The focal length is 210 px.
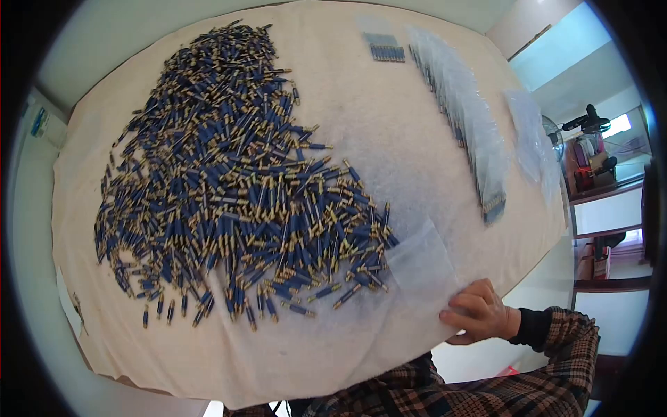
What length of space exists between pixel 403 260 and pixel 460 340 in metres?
0.18

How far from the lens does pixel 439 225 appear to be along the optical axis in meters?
0.25

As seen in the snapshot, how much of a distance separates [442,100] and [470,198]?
16.0cm

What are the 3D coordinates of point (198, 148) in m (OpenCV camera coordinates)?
(-0.161, -0.077, 0.210)

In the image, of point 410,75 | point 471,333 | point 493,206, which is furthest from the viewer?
point 410,75

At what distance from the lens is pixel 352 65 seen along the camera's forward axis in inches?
10.66

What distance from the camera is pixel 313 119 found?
0.813 ft

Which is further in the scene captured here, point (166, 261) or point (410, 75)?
point (410, 75)

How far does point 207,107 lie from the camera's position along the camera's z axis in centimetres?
21.7

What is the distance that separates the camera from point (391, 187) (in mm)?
252

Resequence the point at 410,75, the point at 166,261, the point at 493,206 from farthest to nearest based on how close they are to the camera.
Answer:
the point at 410,75, the point at 493,206, the point at 166,261

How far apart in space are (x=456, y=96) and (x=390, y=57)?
132mm

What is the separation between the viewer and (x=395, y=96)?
10.78 inches

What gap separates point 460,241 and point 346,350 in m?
0.20

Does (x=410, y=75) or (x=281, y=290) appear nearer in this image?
(x=281, y=290)

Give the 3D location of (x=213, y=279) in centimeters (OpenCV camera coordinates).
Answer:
(-12.8, 7.1, 19.4)

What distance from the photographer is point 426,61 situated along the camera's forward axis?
10.47 inches

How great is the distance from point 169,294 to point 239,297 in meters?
0.10

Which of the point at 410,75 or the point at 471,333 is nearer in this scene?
the point at 471,333

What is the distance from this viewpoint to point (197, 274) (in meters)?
0.20

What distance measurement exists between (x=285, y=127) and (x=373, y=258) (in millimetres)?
182

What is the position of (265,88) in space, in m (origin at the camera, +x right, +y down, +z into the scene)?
(-0.089, -0.161, 0.235)

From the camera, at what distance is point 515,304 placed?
0.27 meters
